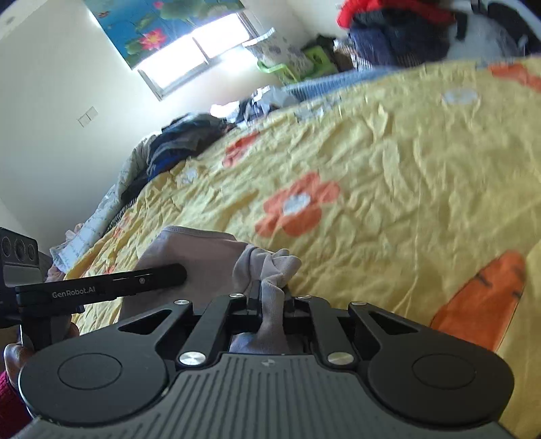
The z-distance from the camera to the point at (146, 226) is 50 cm.
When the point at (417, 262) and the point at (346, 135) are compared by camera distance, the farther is the point at (346, 135).
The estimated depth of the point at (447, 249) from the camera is 13 cm.
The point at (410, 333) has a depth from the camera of 6 cm.
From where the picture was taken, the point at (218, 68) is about 192 cm away.
